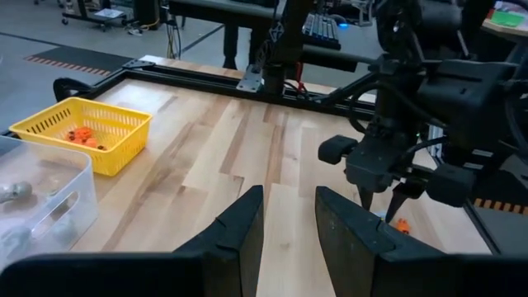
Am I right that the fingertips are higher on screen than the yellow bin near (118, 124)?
no
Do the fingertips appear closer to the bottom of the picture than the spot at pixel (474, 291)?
no
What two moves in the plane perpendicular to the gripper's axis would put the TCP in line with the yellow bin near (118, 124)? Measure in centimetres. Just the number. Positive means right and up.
[-26.2, -5.5]
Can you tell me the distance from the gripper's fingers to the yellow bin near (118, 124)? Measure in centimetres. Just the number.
43.4
